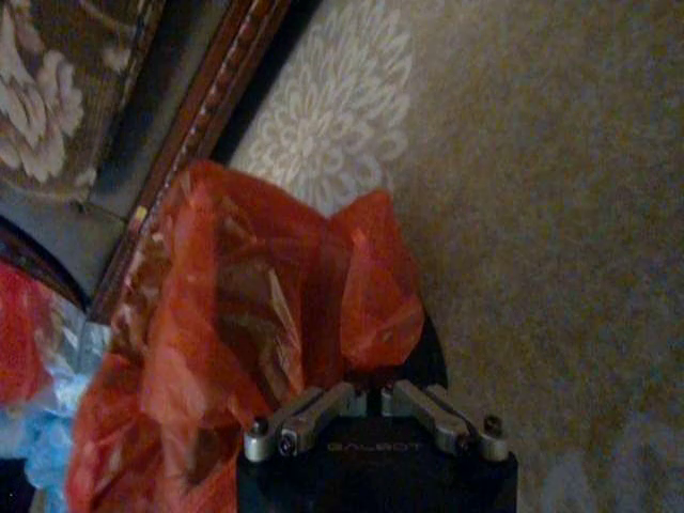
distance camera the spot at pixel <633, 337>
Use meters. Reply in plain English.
The depth of the spot at pixel <633, 337> is 0.266 m.
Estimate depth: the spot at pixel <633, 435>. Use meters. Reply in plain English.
Measured from the camera, the spot at pixel <633, 435> is 0.254 m away.
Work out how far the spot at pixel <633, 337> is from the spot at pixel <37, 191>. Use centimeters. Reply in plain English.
Straight-line distance, the spot at pixel <633, 337> to the spot at pixel <37, 191>: 84.8 cm.
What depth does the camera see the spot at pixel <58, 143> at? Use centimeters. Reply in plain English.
The spot at pixel <58, 143> appears at a camera distance of 56.7 cm.
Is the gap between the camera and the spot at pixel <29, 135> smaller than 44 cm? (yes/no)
No
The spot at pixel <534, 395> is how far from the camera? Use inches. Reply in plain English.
The spot at pixel <534, 395> appears at a camera distance of 11.9 in.
